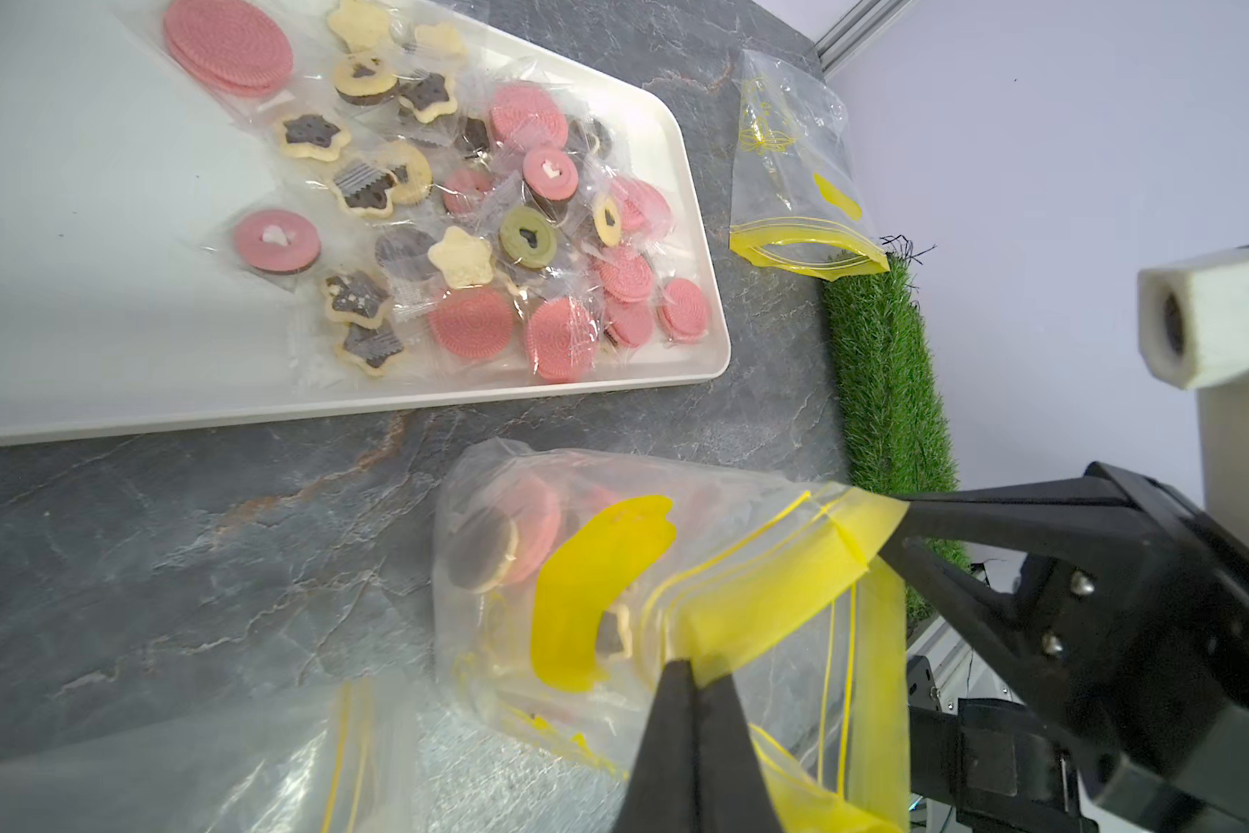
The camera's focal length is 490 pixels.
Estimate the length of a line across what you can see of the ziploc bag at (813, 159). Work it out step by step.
Actual size ≈ 20.7 cm
Opposite edges: (807, 274), (818, 80)
Size in pixels = √((818 − 807)² + (274 − 80)²) = 194 px
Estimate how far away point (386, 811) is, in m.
0.212
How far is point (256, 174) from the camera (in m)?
0.222
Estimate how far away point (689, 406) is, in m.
0.379
